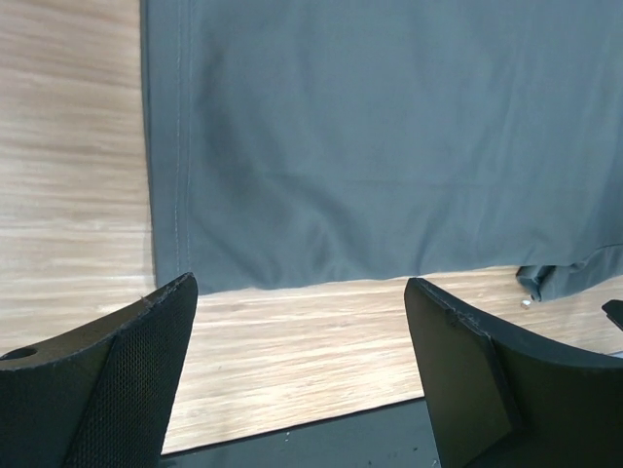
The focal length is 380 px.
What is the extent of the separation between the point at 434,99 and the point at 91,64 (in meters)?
0.210

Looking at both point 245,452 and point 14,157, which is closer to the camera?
point 14,157

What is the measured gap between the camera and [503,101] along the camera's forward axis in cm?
29.3

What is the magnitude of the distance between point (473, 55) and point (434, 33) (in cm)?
3.8

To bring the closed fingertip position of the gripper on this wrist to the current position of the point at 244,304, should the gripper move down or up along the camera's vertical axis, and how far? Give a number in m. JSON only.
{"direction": "down", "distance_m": 0.028}

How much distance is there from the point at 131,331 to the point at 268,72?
0.558ft

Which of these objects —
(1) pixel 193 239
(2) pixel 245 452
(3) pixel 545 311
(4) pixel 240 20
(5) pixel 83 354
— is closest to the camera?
(5) pixel 83 354

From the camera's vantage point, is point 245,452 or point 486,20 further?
point 245,452

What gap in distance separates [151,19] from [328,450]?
346 millimetres

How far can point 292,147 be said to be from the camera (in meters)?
0.236

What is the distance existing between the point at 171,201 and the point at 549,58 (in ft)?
0.997

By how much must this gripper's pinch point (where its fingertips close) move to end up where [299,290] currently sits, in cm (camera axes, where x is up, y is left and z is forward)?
(-2.0, 0.6, 12.4)

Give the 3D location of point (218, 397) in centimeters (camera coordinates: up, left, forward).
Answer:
(-11.6, 6.8, 27.3)

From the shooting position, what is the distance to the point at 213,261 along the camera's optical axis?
0.777ft

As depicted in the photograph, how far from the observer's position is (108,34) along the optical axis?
180 mm

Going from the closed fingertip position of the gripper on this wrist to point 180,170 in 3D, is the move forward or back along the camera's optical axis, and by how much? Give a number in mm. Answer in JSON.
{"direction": "forward", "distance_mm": 63}

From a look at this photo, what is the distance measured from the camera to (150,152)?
203 millimetres

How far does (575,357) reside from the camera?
69 mm

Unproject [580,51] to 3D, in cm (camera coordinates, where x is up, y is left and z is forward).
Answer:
(15.2, -22.0, 31.0)

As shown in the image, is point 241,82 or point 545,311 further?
point 545,311

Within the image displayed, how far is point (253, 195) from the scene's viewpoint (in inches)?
9.23

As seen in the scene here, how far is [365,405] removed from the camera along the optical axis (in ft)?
1.126

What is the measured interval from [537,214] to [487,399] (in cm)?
32.4

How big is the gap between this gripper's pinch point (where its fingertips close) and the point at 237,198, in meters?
0.100

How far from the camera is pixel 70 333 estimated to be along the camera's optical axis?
88 mm

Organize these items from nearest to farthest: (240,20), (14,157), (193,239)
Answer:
(14,157)
(240,20)
(193,239)

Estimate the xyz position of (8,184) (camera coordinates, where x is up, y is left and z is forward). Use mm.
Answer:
(25, 147, 182)
